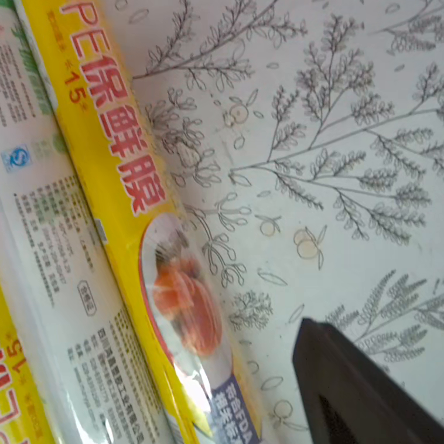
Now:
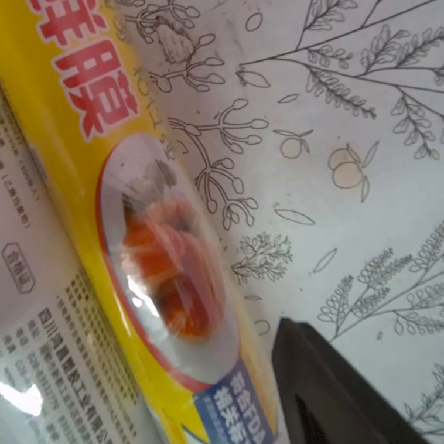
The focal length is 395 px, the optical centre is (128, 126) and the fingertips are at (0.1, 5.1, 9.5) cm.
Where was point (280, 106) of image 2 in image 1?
[258, 199]
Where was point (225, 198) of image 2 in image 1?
[222, 263]
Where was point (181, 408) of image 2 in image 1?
[191, 408]
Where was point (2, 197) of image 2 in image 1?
[79, 250]
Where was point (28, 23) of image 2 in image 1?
[103, 144]
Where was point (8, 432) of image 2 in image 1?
[73, 419]
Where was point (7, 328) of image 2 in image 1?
[77, 338]
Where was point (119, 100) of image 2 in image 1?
[154, 191]
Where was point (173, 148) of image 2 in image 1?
[187, 225]
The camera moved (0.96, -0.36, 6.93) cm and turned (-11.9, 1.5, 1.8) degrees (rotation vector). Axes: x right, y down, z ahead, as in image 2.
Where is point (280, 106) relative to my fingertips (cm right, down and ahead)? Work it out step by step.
In image 1: (258, 199)
Lens distortion: small
Corrected for the turn = (258, 199) rotated by (11.9, -1.5, -1.8) degrees = (246, 112)
Disparity in x = 246 - 280 = -34 px
Pixels from centre = 246 - 128 = 118 px
Depth = (focal length × move right - pixels from centre × move ahead) / disparity = (395 × 0.96 - 118 × 6.93) / (-34) = (379.2 - 817.74) / (-34) = -438.54 / (-34) = 12.9 cm
Right of the camera = (x - centre x) × depth / focal length = (280 - 128) × 12.9 / 395 = 5.0 cm
Down from the camera = (y - centre y) × depth / focal length = (106 - 126) × 12.9 / 395 = -0.7 cm
From the fingertips = (right, down, depth) - fingertips = (5.0, -0.7, 12.9) - (0.1, 5.1, 9.5) = (4.9, -5.8, 3.4) cm
Would closing now pinch that exact spot? no
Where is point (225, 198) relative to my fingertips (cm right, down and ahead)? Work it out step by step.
In image 1: (222, 263)
Lens distortion: small, but non-square pixels can throw off triangulation
Depth by eye ≈ 14.1 cm
Right of the camera ≈ 3.5 cm
Down from the camera ≈ 2.4 cm
From the fingertips = (right, down, depth) - fingertips = (3.5, 2.4, 14.1) - (0.1, 5.1, 9.5) = (3.4, -2.7, 4.6) cm
Would closing now pinch that exact spot? no
